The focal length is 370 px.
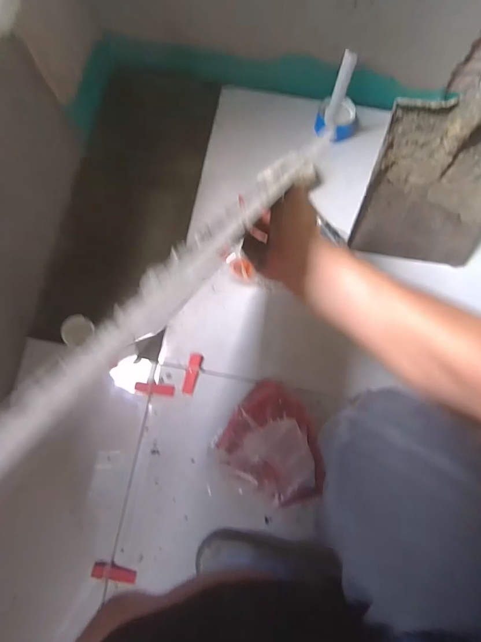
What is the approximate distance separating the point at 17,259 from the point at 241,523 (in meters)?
0.558

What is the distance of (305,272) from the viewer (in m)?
0.347

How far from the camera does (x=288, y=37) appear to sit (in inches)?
26.31

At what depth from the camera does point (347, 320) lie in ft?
1.126

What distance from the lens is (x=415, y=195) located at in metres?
0.636

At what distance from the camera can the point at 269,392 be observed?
631mm

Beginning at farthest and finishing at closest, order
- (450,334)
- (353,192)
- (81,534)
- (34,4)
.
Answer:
(353,192), (81,534), (34,4), (450,334)

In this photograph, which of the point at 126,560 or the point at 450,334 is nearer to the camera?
the point at 450,334

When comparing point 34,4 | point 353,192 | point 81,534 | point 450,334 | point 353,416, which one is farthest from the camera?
point 353,192

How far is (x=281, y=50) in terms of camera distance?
2.270 ft

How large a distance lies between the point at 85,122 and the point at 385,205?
553 mm

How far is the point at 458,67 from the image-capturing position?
0.657 m

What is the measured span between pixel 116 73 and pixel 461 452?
2.507 feet

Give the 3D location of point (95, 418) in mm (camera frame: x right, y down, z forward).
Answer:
(-264, 178, 668)

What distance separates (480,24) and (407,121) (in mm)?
226

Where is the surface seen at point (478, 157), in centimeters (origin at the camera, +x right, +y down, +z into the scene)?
(37.2, -25.6, 57.3)

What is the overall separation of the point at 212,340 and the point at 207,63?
533mm

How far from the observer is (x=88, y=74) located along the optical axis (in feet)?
2.074

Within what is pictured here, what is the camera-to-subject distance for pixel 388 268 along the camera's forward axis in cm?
89.1

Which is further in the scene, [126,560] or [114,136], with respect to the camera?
[114,136]

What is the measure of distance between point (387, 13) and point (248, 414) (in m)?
0.685

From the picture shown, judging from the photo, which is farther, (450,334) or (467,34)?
(467,34)

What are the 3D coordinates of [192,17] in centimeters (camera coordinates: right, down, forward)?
(-8.5, -53.8, 64.9)
